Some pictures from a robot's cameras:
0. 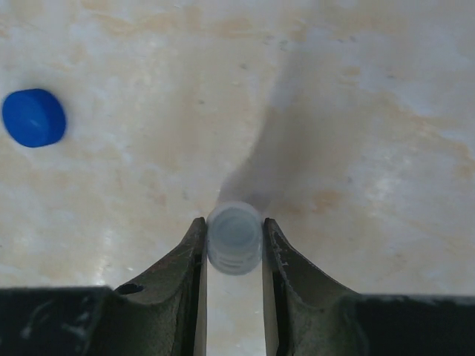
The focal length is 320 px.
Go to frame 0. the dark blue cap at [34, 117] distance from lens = 16.1 centimeters
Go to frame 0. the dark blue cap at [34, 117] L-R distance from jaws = left: 10.4 centimeters
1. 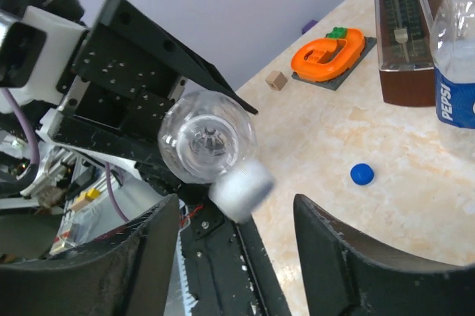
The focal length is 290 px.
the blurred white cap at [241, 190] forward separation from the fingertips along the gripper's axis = 1.8 centimeters
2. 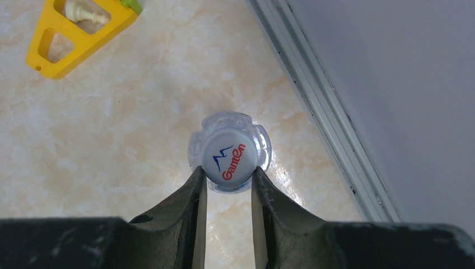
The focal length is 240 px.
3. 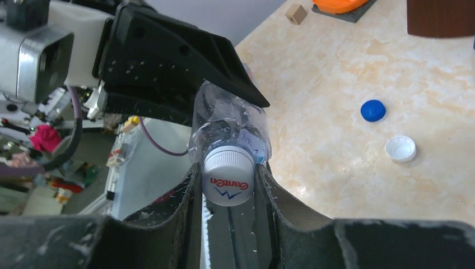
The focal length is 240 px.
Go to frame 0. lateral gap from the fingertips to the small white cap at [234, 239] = left: 0.2 centimeters
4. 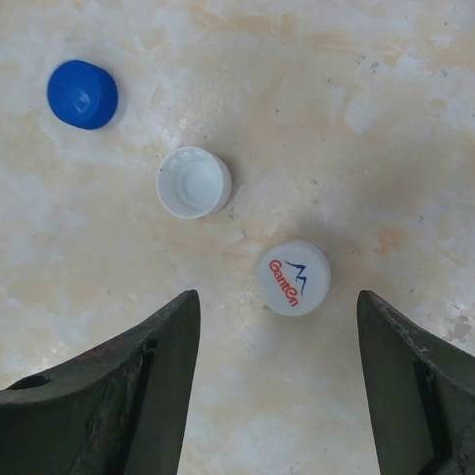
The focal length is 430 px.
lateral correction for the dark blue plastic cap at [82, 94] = left: 9.0 centimeters
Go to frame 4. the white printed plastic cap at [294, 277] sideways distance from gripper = right: 0.6 centimeters
